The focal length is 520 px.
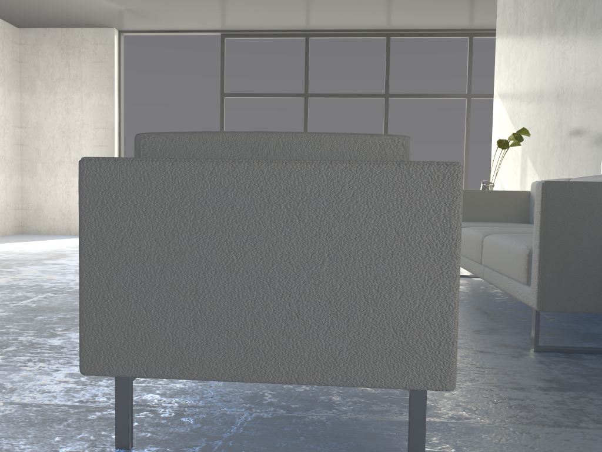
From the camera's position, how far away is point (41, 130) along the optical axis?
6364 millimetres

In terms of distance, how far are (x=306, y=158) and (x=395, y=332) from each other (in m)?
0.38

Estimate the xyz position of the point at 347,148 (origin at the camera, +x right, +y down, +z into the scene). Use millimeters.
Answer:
(93, -156, 1047)

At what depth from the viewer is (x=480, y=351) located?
1.80 meters

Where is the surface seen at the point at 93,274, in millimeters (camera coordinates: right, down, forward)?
(-410, 96, 1031)

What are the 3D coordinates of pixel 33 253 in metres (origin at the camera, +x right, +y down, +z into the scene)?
(-2.27, 0.24, 4.42)

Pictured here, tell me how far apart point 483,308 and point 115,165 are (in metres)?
2.03

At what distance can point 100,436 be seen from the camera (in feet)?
3.69

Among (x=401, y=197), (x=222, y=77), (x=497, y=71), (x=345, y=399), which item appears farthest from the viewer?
(x=222, y=77)

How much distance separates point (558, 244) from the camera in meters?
1.74

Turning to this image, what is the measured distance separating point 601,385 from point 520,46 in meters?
3.65

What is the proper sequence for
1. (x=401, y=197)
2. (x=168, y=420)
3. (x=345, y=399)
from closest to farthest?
1. (x=401, y=197)
2. (x=168, y=420)
3. (x=345, y=399)

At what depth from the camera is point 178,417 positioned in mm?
1226

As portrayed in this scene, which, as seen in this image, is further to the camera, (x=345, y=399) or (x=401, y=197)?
(x=345, y=399)

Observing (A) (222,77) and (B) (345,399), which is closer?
(B) (345,399)

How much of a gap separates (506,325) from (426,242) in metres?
1.42

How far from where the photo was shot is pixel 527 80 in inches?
166

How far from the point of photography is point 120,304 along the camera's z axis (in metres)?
1.03

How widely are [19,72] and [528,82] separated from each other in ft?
18.8

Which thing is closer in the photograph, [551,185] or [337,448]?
[337,448]

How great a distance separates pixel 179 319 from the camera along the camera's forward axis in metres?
1.02

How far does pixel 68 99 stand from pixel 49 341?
5.26 m

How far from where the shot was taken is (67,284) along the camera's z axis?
2975mm
